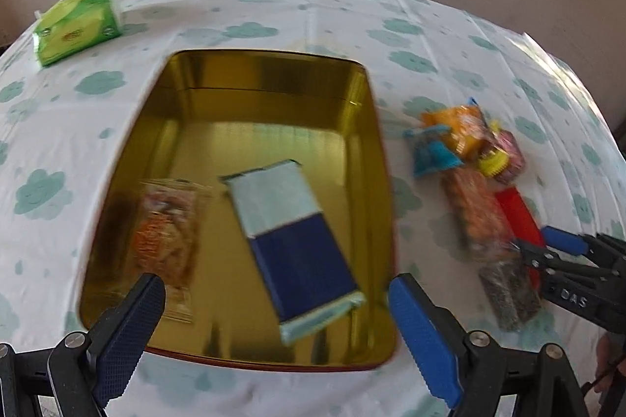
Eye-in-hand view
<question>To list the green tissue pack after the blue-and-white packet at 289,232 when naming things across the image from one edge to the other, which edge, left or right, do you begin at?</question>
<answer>right</answer>
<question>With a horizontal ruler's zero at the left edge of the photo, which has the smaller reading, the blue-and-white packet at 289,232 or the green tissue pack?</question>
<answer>the green tissue pack</answer>
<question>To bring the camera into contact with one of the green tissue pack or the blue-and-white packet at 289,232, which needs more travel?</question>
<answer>the green tissue pack</answer>
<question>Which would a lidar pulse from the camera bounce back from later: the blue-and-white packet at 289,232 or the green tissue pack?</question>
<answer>the green tissue pack</answer>
